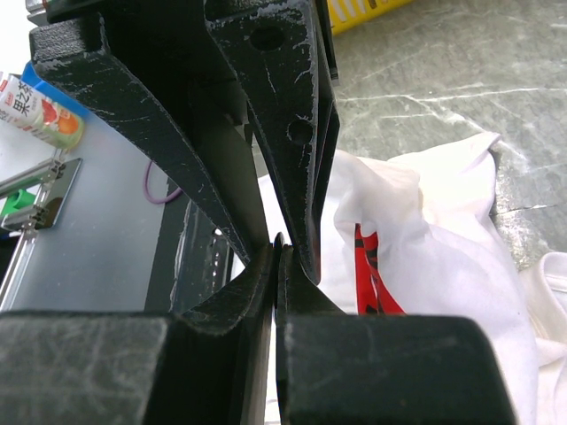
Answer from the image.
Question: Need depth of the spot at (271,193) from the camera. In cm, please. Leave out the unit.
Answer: 43.6

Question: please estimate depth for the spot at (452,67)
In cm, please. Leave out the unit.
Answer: 38.6

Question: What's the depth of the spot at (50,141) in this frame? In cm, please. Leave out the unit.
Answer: 77.5

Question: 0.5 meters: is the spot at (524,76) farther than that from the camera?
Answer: No.

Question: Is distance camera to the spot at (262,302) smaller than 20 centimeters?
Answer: Yes.

